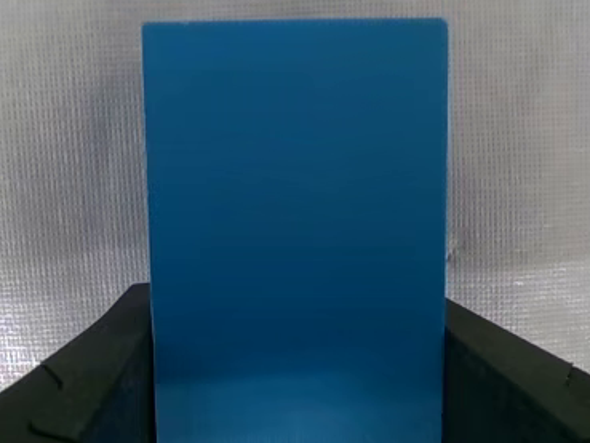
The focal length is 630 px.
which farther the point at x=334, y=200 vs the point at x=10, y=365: the point at x=10, y=365
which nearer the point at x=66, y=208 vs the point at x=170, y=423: the point at x=170, y=423
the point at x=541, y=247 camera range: 5.0 inches
